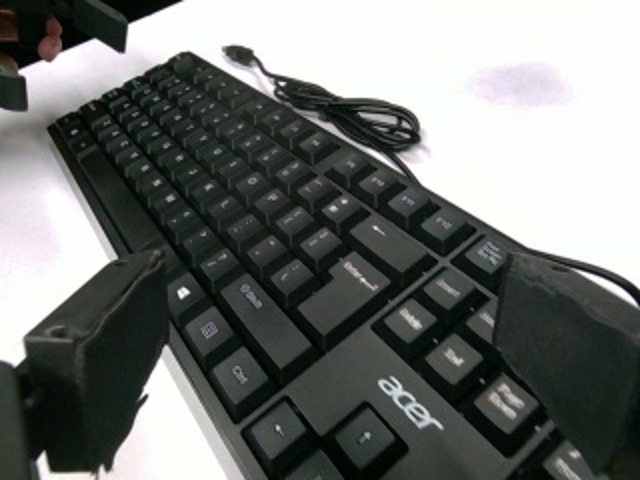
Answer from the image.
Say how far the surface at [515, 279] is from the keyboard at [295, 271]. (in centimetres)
Approximately 10.0 cm.

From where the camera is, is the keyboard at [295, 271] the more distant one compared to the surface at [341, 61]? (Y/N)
N.

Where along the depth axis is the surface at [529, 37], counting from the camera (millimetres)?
Approximately 312 mm.

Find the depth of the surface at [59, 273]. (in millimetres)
Approximately 225 mm.

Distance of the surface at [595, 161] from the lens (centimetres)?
Approximately 21.7 cm.

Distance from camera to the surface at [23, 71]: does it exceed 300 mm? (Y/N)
Y.

